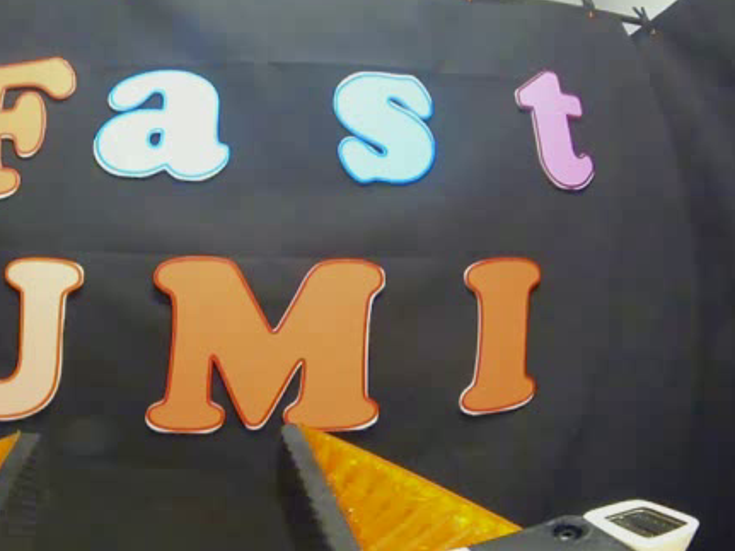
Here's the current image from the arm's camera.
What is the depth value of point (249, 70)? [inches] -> 29.4in
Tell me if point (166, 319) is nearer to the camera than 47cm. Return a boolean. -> False
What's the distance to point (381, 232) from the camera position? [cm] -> 78.7cm
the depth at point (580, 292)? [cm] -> 88.0cm
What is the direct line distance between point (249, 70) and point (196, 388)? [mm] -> 527mm
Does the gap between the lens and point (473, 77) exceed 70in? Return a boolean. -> False
